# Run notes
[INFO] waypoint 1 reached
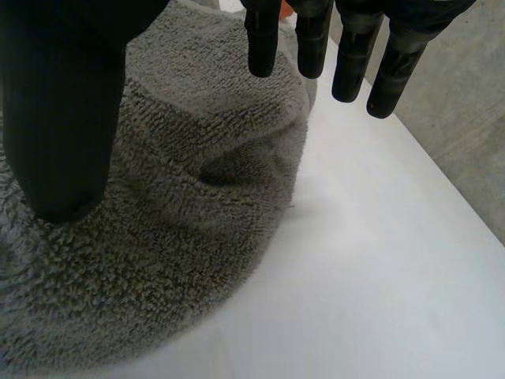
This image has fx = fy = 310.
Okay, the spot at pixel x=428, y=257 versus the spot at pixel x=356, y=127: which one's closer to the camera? The spot at pixel x=428, y=257 is closer to the camera.
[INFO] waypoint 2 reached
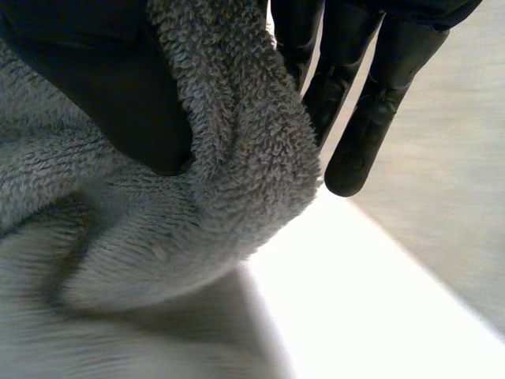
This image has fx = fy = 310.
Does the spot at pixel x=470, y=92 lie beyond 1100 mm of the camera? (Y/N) N
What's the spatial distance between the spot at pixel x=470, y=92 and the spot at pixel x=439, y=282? I get 300 mm.
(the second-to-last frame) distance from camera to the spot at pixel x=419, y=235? Around 337 mm.
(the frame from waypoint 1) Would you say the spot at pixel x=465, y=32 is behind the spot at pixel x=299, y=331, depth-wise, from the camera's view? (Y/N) Y
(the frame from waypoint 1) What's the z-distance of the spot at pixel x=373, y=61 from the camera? It's roughly 656 mm from the lens.
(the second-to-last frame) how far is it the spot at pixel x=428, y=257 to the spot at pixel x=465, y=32 ~443 mm
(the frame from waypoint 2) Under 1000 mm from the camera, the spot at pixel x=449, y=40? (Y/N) Y
